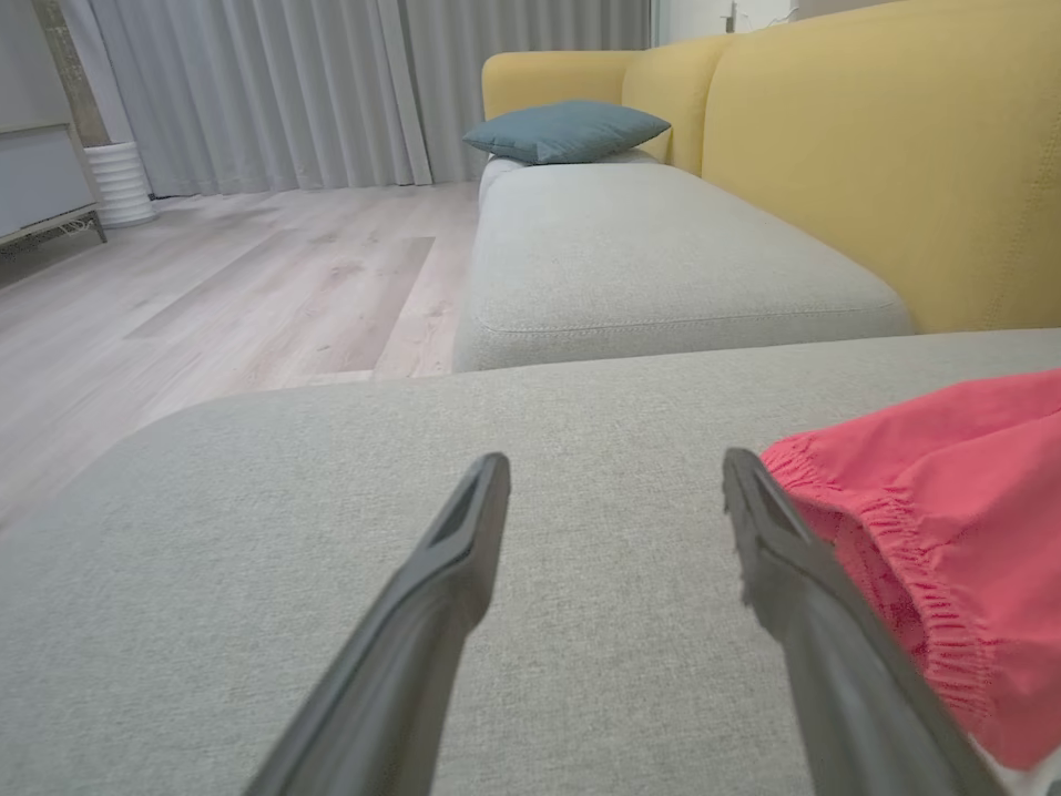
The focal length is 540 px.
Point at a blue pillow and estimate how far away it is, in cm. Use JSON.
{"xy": [563, 128], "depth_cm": 153.8}
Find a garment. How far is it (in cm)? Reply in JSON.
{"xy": [1012, 552], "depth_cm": 17.9}
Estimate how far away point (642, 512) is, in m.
0.266
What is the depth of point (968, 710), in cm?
14.6
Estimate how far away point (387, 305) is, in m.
1.571
